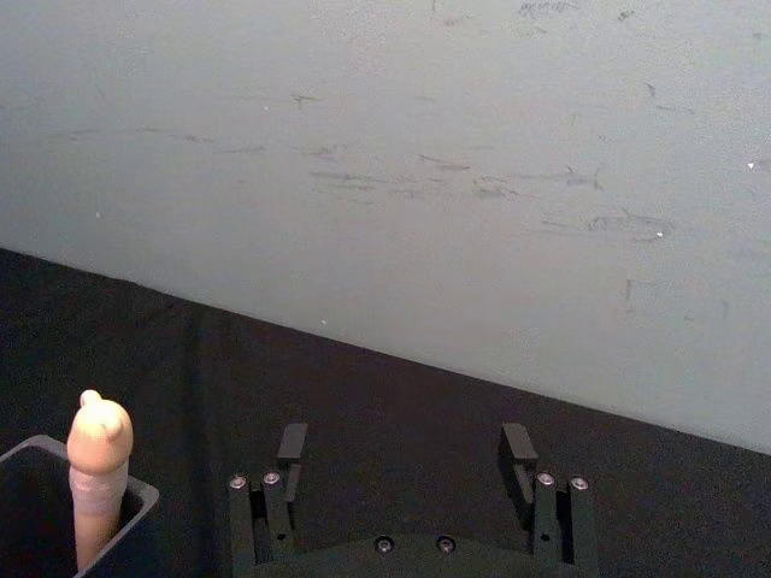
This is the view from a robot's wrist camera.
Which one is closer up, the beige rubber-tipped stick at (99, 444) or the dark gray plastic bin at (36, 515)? The beige rubber-tipped stick.
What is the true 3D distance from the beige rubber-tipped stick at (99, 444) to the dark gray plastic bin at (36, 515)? 0.081 meters.
